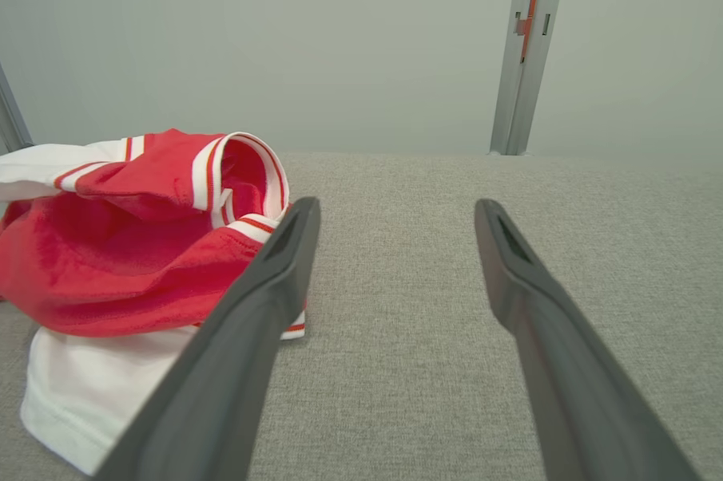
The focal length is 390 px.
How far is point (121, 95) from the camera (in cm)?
75.0
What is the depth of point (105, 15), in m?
0.68
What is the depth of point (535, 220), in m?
0.34
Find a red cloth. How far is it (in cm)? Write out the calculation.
Pixel: (117, 259)
Edge pixels: (111, 162), (139, 332)
Span in the image = √((139 - 111)² + (332 - 162)²) = 172 px
True span ≈ 9.3 cm
Depth = focal length · true span / span in the image = 390 · 9.3 / 172 = 21.1 cm
